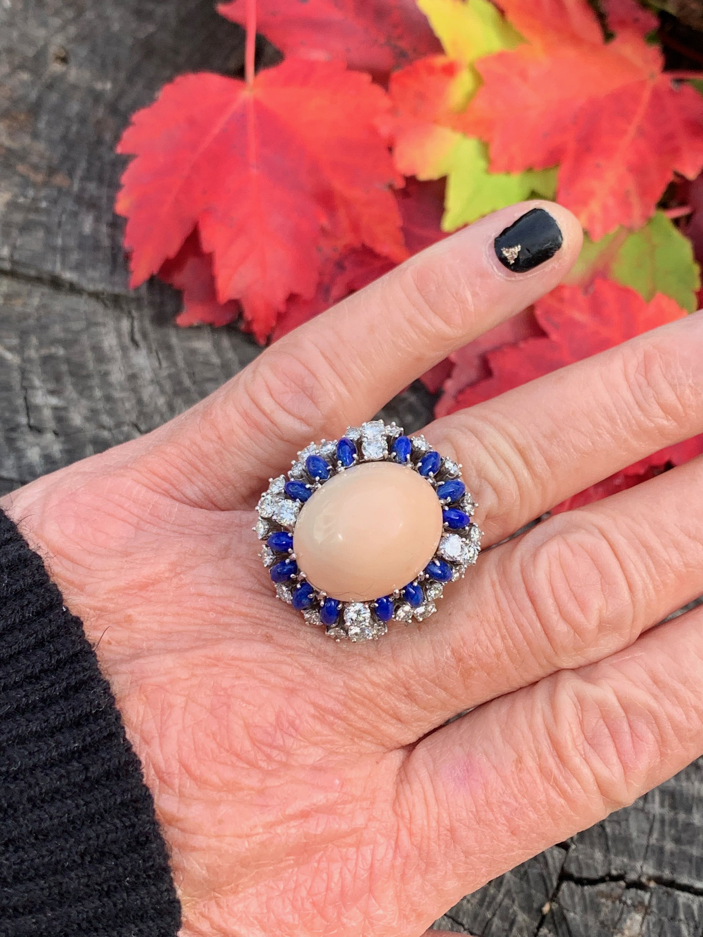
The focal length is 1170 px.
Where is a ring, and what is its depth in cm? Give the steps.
Position in the image: (366, 530)
Edge pixels: (273, 581), (460, 480)
Size in pixels = √((460 - 273)² + (581 - 480)²) = 213 px
True size ≈ 2.8 cm
Depth = focal length × true size / size in pixels = 1170 × 2.8 / 213 = 15.4 cm
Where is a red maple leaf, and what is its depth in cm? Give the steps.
Position in the image: (261, 181)
Edge pixels: (115, 206), (388, 158)
Size in pixels = √((388 - 115)² + (206 - 158)²) = 277 px
True size ≈ 4.3 cm
Depth = focal length × true size / size in pixels = 1170 × 4.3 / 277 = 18.2 cm
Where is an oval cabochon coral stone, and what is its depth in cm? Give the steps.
Position in the image: (368, 531)
Edge pixels: (304, 573), (432, 488)
Size in pixels = √((432 - 304)² + (573 - 488)²) = 154 px
True size ≈ 2.0 cm
Depth = focal length × true size / size in pixels = 1170 × 2.0 / 154 = 15.2 cm
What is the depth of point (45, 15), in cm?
19.9
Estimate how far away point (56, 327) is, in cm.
19.6
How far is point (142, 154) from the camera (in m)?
0.181
